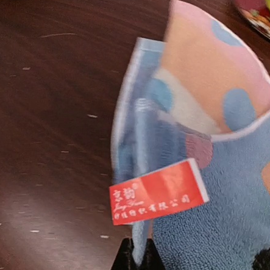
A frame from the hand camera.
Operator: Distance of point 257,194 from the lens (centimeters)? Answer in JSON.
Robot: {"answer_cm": 14.5}
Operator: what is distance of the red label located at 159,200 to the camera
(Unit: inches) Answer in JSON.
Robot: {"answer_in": 3.2}
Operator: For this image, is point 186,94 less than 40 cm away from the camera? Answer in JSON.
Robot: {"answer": true}
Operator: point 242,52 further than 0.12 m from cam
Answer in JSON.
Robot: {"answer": true}
